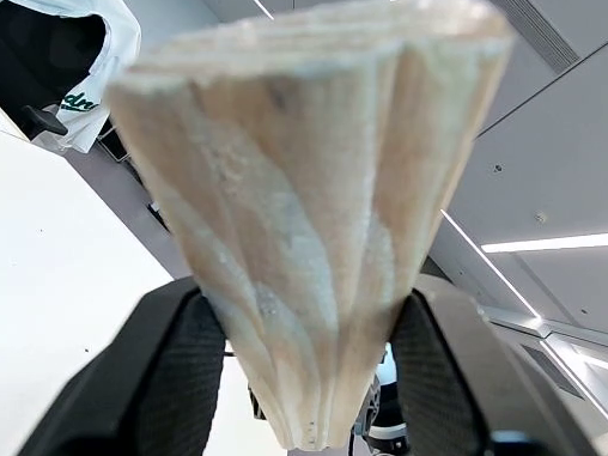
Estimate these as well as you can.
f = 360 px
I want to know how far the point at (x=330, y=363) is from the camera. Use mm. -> approximately 85 millimeters
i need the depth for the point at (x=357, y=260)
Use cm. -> approximately 6.6 centimeters
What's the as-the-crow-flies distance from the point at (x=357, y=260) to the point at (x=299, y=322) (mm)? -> approximately 19 millimeters
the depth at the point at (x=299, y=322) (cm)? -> approximately 7.4 centimeters
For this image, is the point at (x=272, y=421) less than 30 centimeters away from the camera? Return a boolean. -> true
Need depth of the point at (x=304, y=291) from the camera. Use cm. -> approximately 6.9 centimeters
